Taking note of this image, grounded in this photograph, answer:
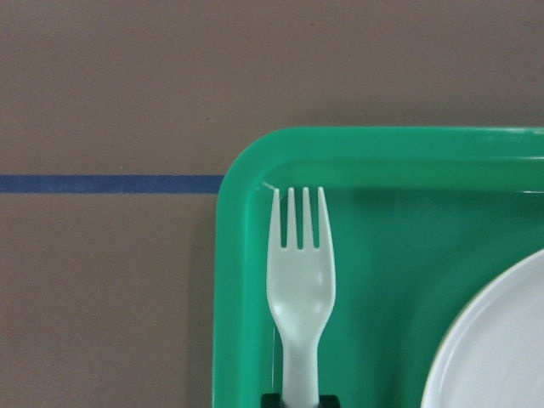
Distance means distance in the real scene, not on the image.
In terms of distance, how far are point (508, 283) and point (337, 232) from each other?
7.9cm

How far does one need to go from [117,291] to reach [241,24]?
6.09 inches

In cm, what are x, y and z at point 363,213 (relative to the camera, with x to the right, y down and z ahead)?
(4.6, 0.4, 19.8)

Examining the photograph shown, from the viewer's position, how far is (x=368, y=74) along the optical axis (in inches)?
7.90

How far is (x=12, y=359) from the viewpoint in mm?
213

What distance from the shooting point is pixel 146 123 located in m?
0.21

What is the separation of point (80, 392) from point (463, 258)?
0.21 metres

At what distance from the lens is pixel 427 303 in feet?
0.64

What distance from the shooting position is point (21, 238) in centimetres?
21.3

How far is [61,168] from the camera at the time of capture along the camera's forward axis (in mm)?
212

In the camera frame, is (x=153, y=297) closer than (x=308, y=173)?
No

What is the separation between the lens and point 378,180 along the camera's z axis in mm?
189

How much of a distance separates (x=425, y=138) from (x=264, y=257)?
90mm

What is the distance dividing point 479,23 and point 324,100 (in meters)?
0.09

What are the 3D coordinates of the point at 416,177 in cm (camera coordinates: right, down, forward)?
(6.8, -1.3, 18.5)

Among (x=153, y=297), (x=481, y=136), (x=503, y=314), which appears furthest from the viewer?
(x=153, y=297)

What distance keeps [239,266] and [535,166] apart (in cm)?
13.3

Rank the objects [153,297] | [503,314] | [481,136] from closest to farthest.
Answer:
[481,136] → [503,314] → [153,297]

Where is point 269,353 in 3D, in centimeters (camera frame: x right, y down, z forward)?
(-0.1, 7.3, 19.6)

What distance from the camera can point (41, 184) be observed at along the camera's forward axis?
0.21 meters

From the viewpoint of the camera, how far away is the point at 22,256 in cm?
21.3

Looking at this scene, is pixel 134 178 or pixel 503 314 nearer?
pixel 503 314
